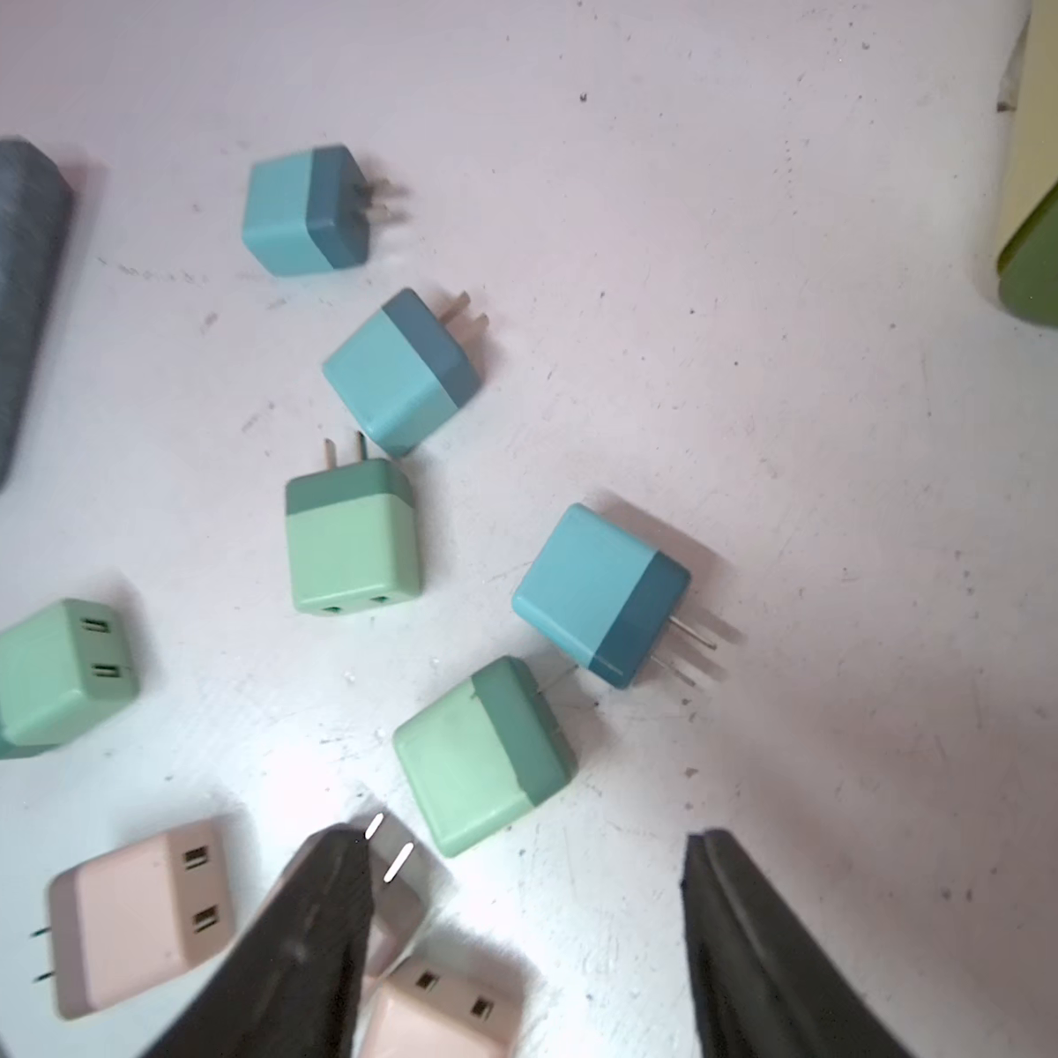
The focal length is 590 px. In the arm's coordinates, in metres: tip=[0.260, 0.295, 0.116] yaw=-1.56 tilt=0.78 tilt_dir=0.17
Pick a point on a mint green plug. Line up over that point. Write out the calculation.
Mint green plug: pixel (486, 754)
Going straight down, the gripper lands at: (593, 795)
Error right in the image ≈ -0.030 m
Error up in the image ≈ 0.012 m
Image right, in the arm's axes = (cos(yaw), sin(yaw)) = (cos(-1.56), sin(-1.56)) = (0.011, -1.000)
Image up, in the arm's axes = (-sin(yaw), cos(yaw)) = (1.000, 0.011)
Move = error right × image right + error up × image up = -0.030 × (0.011, -1.000) + 0.012 × (1.000, 0.011) = (0.012, 0.030) m
Target = tip + move = (0.260, 0.295) + (0.012, 0.030) = (0.272, 0.325) m
Distance to move = √(0.012² + 0.030²) = 0.032 m
Lined up before the move (within 0.02 m)? 0.032 ≥ 0.02, so no
